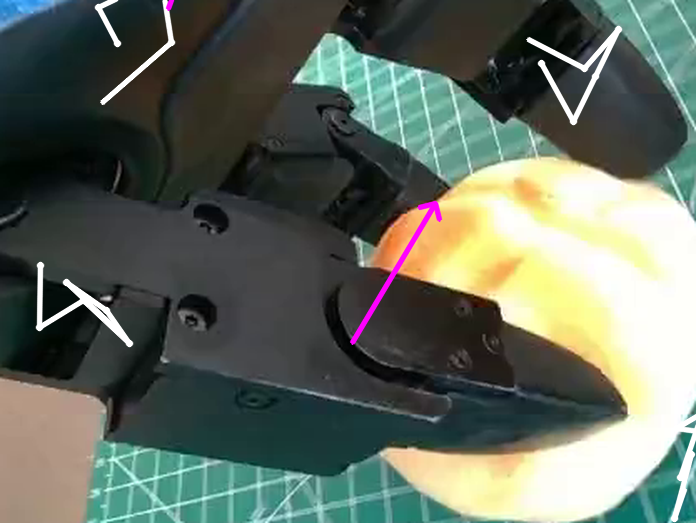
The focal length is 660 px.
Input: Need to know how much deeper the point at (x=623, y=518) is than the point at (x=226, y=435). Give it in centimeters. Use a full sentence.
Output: The camera's distance to the point at (x=623, y=518) is greater than its distance to the point at (x=226, y=435) by 5.5 centimeters.
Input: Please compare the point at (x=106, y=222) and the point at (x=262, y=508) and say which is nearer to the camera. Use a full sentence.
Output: When the point at (x=106, y=222) and the point at (x=262, y=508) are compared by distance to the camera, the closer is the point at (x=106, y=222).
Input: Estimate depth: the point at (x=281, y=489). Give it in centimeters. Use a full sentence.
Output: The point at (x=281, y=489) appears at a camera distance of 17.2 centimeters.
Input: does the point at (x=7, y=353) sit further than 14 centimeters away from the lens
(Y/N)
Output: N
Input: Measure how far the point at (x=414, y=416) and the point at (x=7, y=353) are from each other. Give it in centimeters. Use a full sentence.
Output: The point at (x=7, y=353) lies at a distance from the point at (x=414, y=416) of about 4.4 centimeters.
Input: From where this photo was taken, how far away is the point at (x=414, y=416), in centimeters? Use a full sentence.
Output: Seen from the camera, the point at (x=414, y=416) lies at a depth of 7.5 centimeters.
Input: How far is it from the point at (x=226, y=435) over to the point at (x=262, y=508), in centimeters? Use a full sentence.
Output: Taking depth into account, the point at (x=226, y=435) and the point at (x=262, y=508) are 10.9 centimeters apart.
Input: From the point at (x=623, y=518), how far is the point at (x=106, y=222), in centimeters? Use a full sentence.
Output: The point at (x=623, y=518) and the point at (x=106, y=222) are 11.5 centimeters apart.
